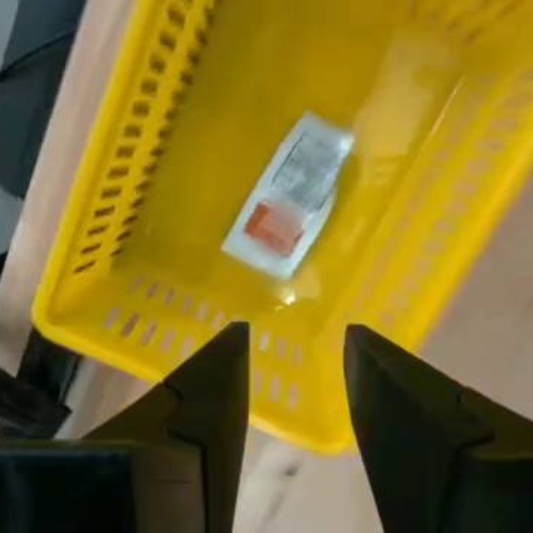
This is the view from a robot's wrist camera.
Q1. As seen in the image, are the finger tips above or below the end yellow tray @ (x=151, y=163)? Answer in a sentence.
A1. The finger tips appear below the end yellow tray @ (x=151, y=163) in the image.

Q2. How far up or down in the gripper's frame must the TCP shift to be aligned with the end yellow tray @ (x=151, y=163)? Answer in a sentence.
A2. The gripper should go 32 millimetres up.

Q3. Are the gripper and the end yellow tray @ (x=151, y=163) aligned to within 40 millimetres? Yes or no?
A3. No

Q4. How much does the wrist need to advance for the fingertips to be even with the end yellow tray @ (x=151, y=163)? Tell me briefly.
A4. 87 millimetres forward.

